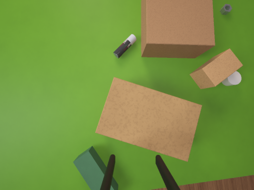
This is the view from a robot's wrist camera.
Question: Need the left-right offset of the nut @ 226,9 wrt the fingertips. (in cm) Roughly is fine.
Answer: right 19 cm

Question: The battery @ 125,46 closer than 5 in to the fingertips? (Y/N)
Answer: N

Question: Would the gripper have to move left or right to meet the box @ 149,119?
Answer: right

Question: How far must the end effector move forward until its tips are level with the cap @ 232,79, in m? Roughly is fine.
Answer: 0.08 m

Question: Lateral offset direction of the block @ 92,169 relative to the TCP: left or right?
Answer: left

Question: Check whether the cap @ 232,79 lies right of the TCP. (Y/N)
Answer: Y

